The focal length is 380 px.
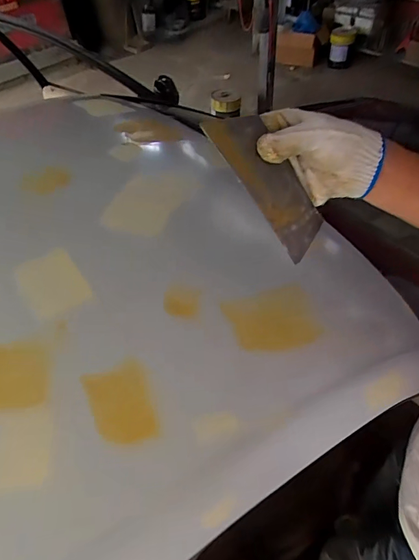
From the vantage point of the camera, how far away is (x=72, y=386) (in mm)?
433

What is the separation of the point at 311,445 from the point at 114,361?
242 mm

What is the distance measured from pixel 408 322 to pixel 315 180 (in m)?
0.311

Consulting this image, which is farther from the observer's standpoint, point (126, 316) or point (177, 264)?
point (177, 264)

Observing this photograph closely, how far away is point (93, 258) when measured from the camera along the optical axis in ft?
1.791

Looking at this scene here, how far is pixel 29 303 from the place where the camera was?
49.5 centimetres

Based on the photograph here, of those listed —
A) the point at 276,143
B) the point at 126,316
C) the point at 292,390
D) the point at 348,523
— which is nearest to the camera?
the point at 276,143

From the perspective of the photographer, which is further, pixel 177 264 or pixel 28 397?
pixel 177 264

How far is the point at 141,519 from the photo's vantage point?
364 mm

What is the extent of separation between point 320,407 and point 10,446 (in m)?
0.333

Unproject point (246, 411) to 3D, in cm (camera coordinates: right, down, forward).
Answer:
(4.2, 14.7, 42.6)

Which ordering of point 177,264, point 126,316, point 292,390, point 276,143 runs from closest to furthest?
point 276,143 → point 292,390 → point 126,316 → point 177,264

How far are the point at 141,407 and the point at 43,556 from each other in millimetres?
150

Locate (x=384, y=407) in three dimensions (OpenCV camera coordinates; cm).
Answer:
(21.2, 15.4, 46.0)

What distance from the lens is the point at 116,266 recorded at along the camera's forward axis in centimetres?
55.2

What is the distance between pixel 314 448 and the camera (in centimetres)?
42.0

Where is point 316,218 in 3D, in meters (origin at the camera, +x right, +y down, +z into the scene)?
(0.106, -0.060, 0.375)

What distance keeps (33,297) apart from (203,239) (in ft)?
0.850

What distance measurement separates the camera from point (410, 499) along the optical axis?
549 mm

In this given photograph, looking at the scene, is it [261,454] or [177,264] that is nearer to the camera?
[261,454]

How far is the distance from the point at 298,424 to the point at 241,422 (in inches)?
2.47

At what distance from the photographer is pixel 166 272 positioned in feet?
1.822

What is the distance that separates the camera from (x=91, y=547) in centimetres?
34.8
